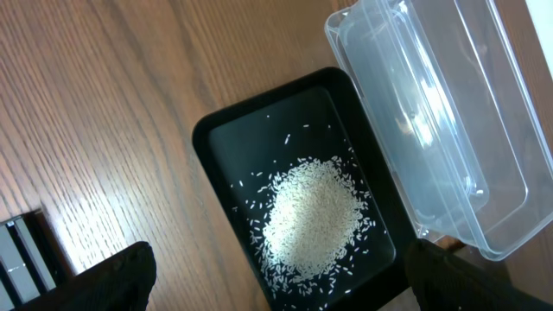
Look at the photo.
**Question:** how far away is the black tray near (240, 134) from the camera in this shot
I need it in cm. Leave out the unit.
**Answer:** 31.2

**Question:** lateral delta fingertips to the black tray near (240, 134)
I need it in cm.
**Answer:** left: 4.2

